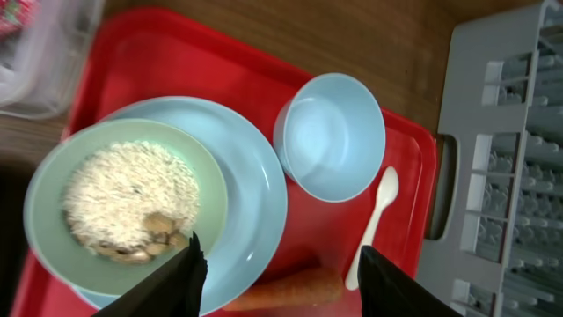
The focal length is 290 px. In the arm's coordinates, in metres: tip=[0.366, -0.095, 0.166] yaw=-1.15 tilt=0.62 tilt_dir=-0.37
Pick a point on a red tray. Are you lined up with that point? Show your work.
Red tray: pixel (159, 56)
Going straight down, the gripper lands at: (193, 193)
Offset right in the image ~ -0.025 m
Offset up in the image ~ 0.113 m
Image right, in the arm's axes = (cos(yaw), sin(yaw)) = (cos(-1.15), sin(-1.15)) = (0.408, -0.913)
Image up, in the arm's axes = (-sin(yaw), cos(yaw)) = (0.913, 0.408)
Move = offset right * image right + offset up * image up = -0.025 * (0.408, -0.913) + 0.113 * (0.913, 0.408) = (0.093, 0.069) m
Target = tip + move = (0.366, -0.095) + (0.093, 0.069) = (0.459, -0.026) m
Distance to move = sqrt(0.093**2 + 0.069**2) = 0.116 m
Lined up (within 0.02 m)? 0.116 >= 0.02, so no
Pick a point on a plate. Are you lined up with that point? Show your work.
Plate: pixel (225, 132)
Going straight down, the gripper lands at: (193, 193)
Offset right in the image ~ 0.030 m
Offset up in the image ~ 0.052 m
Image right, in the arm's axes = (cos(yaw), sin(yaw)) = (cos(-1.15), sin(-1.15)) = (0.408, -0.913)
Image up, in the arm's axes = (-sin(yaw), cos(yaw)) = (0.913, 0.408)
Move = offset right * image right + offset up * image up = 0.030 * (0.408, -0.913) + 0.052 * (0.913, 0.408) = (0.060, -0.006) m
Target = tip + move = (0.366, -0.095) + (0.060, -0.006) = (0.426, -0.101) m
Distance to move = sqrt(0.060**2 + (-0.006)**2) = 0.060 m
Lined up (within 0.02 m)? 0.060 >= 0.02, so no
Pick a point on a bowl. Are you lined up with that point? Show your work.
Bowl: pixel (329, 130)
Going straight down, the gripper lands at: (193, 193)
Offset right in the image ~ 0.149 m
Offset up in the image ~ 0.058 m
Image right, in the arm's axes = (cos(yaw), sin(yaw)) = (cos(-1.15), sin(-1.15)) = (0.408, -0.913)
Image up, in the arm's axes = (-sin(yaw), cos(yaw)) = (0.913, 0.408)
Move = offset right * image right + offset up * image up = 0.149 * (0.408, -0.913) + 0.058 * (0.913, 0.408) = (0.114, -0.112) m
Target = tip + move = (0.366, -0.095) + (0.114, -0.112) = (0.480, -0.207) m
Distance to move = sqrt(0.114**2 + (-0.112)**2) = 0.160 m
Lined up (within 0.02 m)? 0.160 >= 0.02, so no
